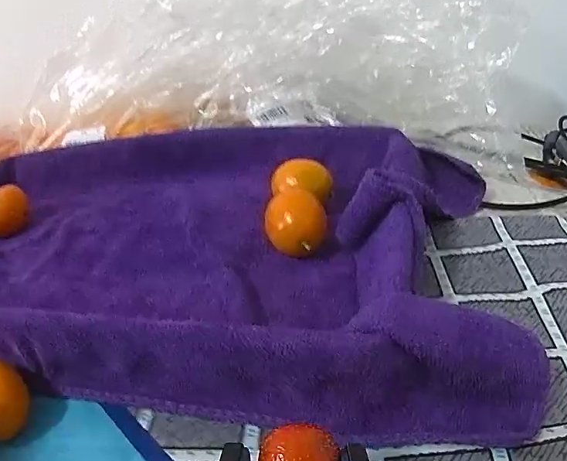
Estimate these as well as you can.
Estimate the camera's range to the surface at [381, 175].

around 22.3 centimeters

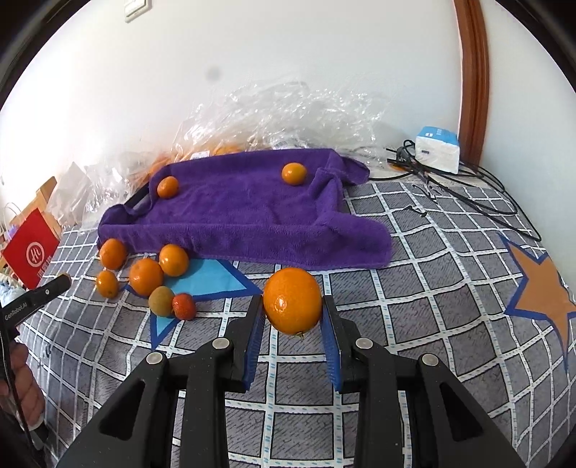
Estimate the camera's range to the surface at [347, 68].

around 35.5 centimeters

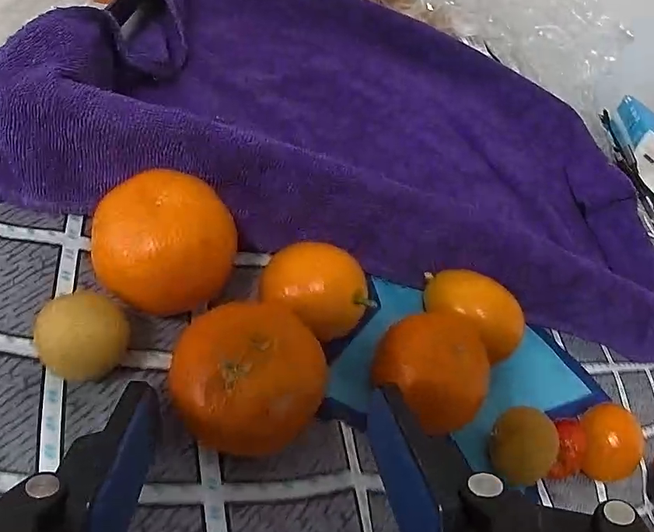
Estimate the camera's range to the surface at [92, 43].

around 14.2 centimeters

